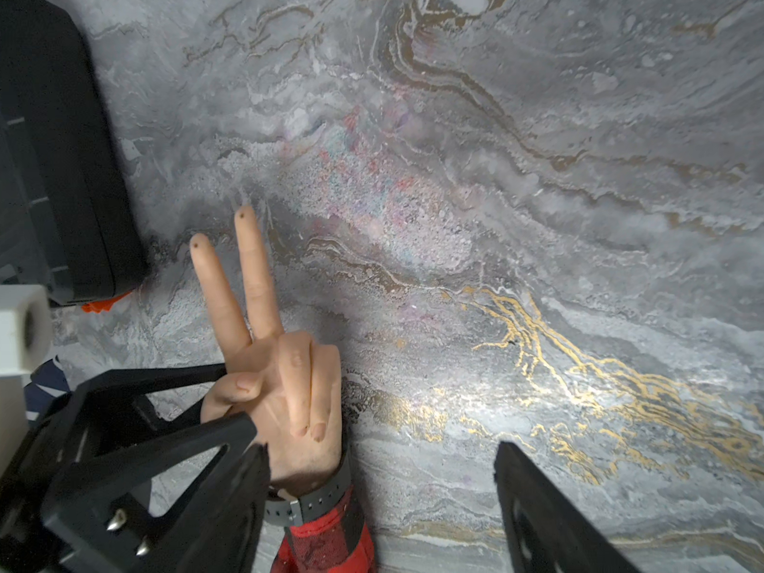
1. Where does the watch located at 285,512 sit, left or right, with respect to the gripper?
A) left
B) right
A) left
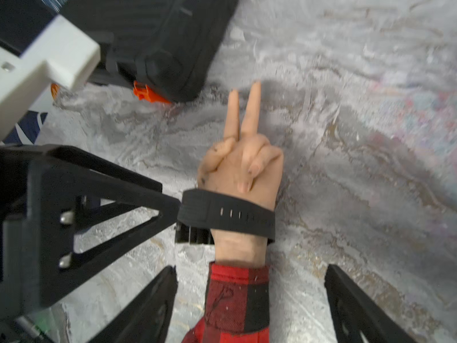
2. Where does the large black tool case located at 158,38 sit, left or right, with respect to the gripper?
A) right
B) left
B) left
